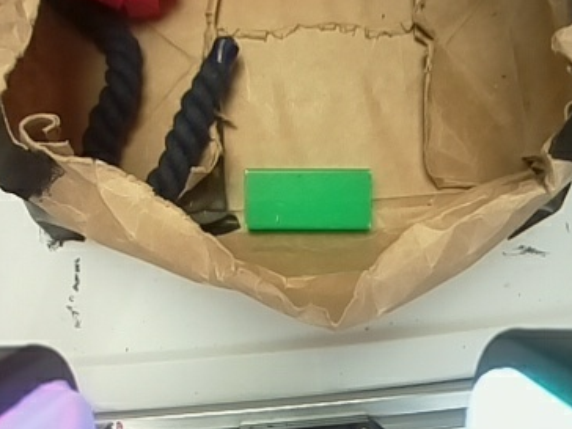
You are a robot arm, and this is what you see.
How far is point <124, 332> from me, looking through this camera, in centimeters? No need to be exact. Approx. 27cm
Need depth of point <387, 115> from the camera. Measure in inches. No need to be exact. Approx. 11in
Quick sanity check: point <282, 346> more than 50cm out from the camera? Nope
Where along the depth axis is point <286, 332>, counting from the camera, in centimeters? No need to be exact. Approx. 27cm
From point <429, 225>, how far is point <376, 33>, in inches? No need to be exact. Approx. 6in
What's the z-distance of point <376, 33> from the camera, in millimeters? Approx. 269mm
